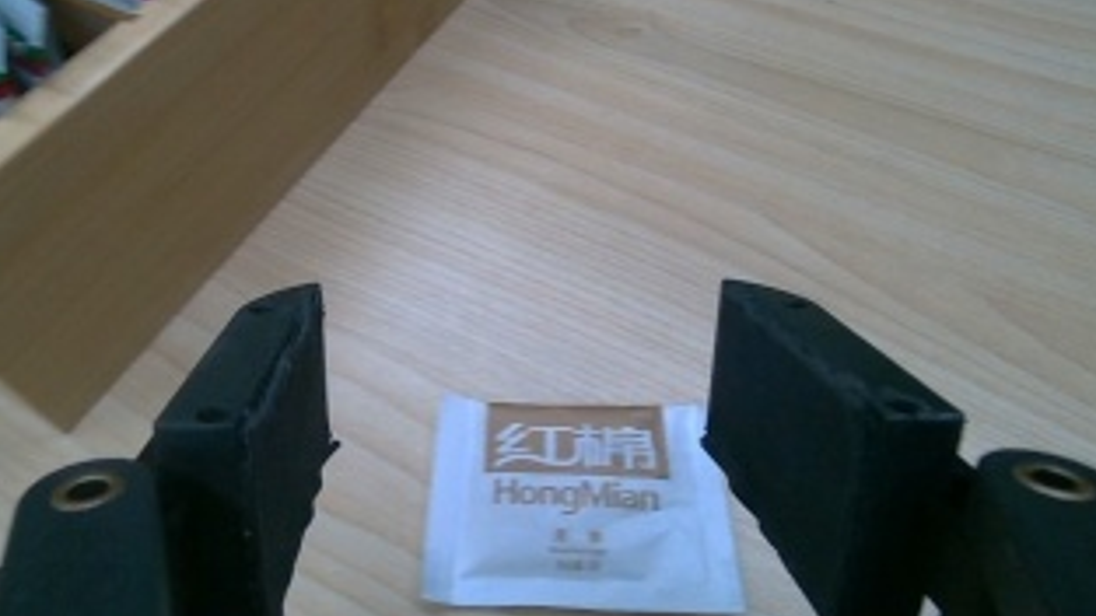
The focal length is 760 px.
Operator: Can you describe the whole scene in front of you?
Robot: A white packet with brown printing that reads HongMian lies on a light wood-grain surface between your two dark gripper fingers. A wooden box side runs along the upper left, with some blurry colourful items just visible inside it.
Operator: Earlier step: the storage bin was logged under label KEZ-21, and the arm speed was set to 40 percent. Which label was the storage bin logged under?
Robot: The storage bin was logged under label KEZ-21.
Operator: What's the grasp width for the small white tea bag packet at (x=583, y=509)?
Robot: around 4.8 centimeters
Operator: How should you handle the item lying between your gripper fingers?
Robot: Grip it gently by its sides so that it does not tear or burst.
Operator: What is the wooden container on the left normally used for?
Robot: It is normally used for holding or storing items.
